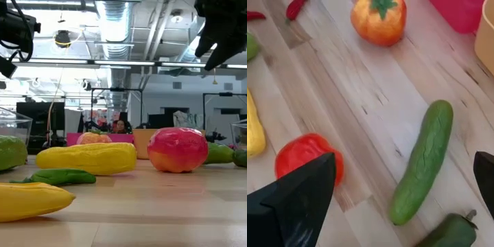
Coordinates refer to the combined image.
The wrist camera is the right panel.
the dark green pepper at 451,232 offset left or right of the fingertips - Right: 6 cm.
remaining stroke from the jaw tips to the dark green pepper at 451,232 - 9 cm.
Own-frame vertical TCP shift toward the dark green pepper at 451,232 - Down.
